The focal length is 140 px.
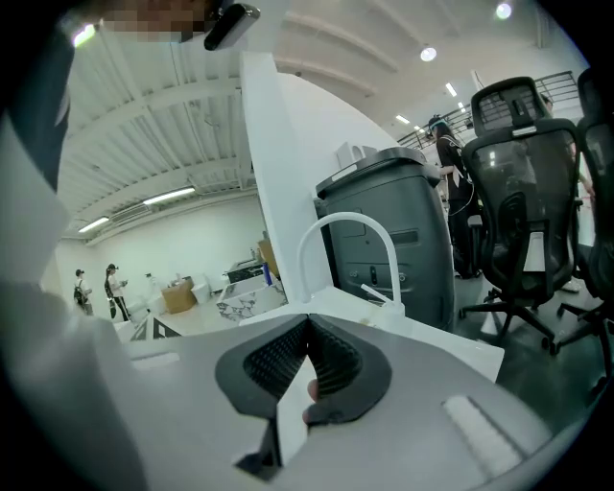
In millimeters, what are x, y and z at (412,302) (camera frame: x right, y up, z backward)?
(412, -243, -491)

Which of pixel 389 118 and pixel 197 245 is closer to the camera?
pixel 197 245

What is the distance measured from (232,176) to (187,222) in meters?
1.65

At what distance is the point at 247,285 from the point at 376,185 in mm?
1233

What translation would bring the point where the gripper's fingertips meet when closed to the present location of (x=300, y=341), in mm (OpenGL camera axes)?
(0, -19, 13)

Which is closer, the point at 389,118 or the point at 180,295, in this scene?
the point at 180,295

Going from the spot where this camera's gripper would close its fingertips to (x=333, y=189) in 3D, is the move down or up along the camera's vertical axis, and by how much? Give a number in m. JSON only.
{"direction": "up", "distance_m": 0.305}

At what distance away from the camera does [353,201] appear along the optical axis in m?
0.61

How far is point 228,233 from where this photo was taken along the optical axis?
11.469 ft

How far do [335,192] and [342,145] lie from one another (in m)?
1.59

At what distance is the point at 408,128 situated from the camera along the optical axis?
3526mm

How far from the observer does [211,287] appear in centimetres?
331.9

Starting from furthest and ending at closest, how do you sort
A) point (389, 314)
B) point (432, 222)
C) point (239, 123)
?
1. point (239, 123)
2. point (432, 222)
3. point (389, 314)

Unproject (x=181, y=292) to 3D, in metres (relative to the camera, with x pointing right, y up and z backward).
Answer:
(-2.939, -1.156, -2.579)

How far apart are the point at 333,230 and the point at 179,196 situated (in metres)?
4.07

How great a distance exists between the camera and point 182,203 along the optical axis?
2924 millimetres

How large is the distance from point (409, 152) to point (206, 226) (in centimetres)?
413.5

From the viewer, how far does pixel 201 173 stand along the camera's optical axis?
216.6 cm

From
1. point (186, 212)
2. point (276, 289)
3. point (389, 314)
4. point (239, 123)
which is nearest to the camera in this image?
point (389, 314)

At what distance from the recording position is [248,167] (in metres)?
2.52

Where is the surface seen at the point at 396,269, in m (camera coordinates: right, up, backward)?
(0.178, -0.056, -0.270)

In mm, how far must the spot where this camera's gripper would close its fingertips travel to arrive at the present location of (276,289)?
902

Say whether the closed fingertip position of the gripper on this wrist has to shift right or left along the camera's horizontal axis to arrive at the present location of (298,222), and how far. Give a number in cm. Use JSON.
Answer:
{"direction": "left", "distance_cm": 4.8}

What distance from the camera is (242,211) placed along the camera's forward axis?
11.916 ft

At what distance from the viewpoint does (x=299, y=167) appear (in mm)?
707

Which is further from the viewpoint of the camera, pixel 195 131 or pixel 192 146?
pixel 192 146

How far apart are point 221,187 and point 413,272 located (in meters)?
4.13
